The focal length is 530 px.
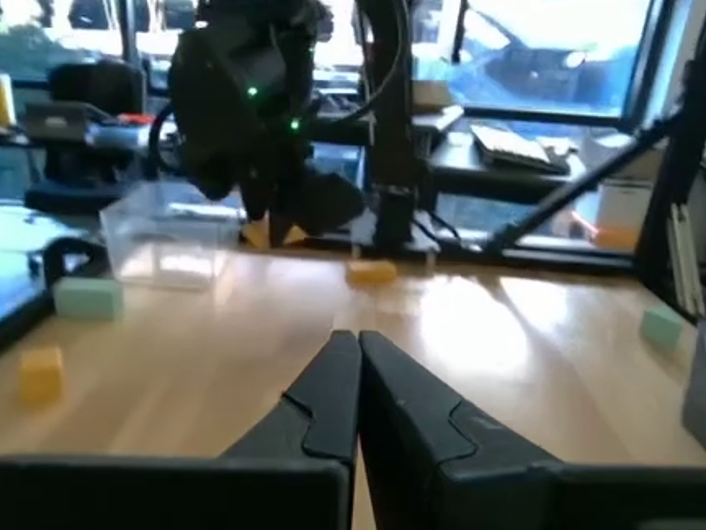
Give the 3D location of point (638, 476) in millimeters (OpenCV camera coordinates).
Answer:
(19, 14, 37)

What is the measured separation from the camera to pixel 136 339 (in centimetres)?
49.8

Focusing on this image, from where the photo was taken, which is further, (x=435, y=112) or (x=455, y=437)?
(x=435, y=112)

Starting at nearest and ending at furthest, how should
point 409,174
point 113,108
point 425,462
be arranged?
point 425,462
point 409,174
point 113,108

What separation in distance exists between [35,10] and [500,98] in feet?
9.652

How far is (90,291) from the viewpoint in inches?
20.60

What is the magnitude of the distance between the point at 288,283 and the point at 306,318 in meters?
0.096

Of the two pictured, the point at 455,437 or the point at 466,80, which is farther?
the point at 466,80

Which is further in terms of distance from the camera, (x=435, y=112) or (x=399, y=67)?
(x=435, y=112)

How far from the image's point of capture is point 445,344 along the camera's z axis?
1.811 ft

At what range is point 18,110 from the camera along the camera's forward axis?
2.376m

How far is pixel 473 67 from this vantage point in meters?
3.212

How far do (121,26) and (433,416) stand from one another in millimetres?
3705

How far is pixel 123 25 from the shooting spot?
10.277 ft

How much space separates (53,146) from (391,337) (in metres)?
2.048

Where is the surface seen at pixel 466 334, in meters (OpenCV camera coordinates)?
(0.121, 0.075, 0.581)

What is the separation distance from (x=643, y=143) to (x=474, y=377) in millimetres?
429

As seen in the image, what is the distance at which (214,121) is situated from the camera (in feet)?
1.123

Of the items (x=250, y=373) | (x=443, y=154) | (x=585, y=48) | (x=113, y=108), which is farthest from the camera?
(x=585, y=48)

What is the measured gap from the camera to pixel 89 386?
420 mm

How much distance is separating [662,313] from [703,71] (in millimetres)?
315

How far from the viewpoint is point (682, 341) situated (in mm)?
615

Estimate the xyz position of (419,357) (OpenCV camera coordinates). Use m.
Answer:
(0.064, 0.090, 0.525)
